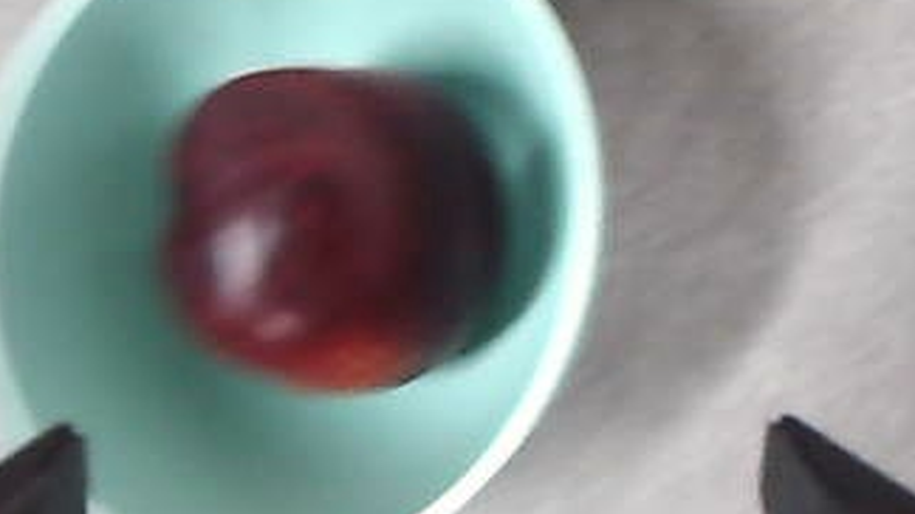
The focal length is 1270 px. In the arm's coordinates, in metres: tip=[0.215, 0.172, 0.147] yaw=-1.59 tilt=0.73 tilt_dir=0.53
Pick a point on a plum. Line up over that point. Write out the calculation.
Plum: at (331, 227)
Where the gripper would land: (706, 467)
Offset right in the picture ~ -0.049 m
Offset up in the picture ~ 0.038 m
Picture right, in the arm's axes = (cos(yaw), sin(yaw)) = (cos(-1.59), sin(-1.59)) = (-0.019, -1.000)
Picture up, in the arm's axes = (-sin(yaw), cos(yaw)) = (1.000, -0.019)
Move = offset right * picture right + offset up * picture up = -0.049 * (-0.019, -1.000) + 0.038 * (1.000, -0.019) = (0.039, 0.048) m
New position = tip + move = (0.215, 0.172) + (0.039, 0.048) = (0.254, 0.220) m
Distance to move = sqrt(0.039**2 + 0.048**2) = 0.062 m
Lined up before the move (within 0.02 m)? 0.062 >= 0.02, so no
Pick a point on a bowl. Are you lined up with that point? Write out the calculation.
Bowl: at (57, 331)
Where the gripper would land: (706, 467)
Offset right in the picture ~ -0.121 m
Offset up in the picture ~ 0.025 m
Picture right, in the arm's axes = (cos(yaw), sin(yaw)) = (cos(-1.59), sin(-1.59)) = (-0.019, -1.000)
Picture up, in the arm's axes = (-sin(yaw), cos(yaw)) = (1.000, -0.019)
Move = offset right * picture right + offset up * picture up = -0.121 * (-0.019, -1.000) + 0.025 * (1.000, -0.019) = (0.027, 0.121) m
New position = tip + move = (0.215, 0.172) + (0.027, 0.121) = (0.242, 0.293) m
Distance to move = sqrt(0.027**2 + 0.121**2) = 0.124 m
Lined up (within 0.02 m)? 0.124 >= 0.02, so no
